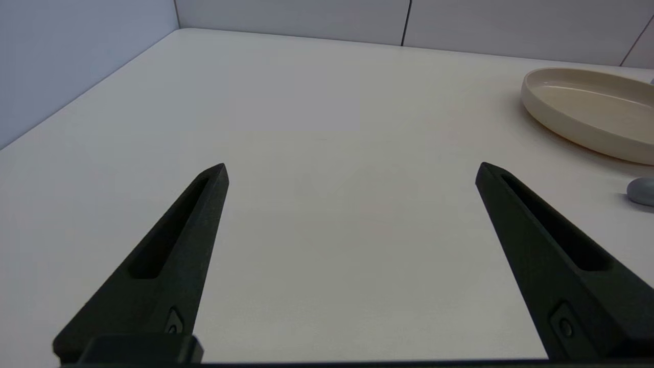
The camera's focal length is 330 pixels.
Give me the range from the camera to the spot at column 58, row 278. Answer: 198 millimeters.
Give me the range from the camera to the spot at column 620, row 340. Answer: 62 millimeters.
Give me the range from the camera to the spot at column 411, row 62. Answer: 534 millimeters.
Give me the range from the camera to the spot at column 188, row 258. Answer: 83 millimeters.
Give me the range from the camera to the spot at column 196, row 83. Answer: 420 millimeters.
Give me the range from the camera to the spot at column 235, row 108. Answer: 376 millimeters.
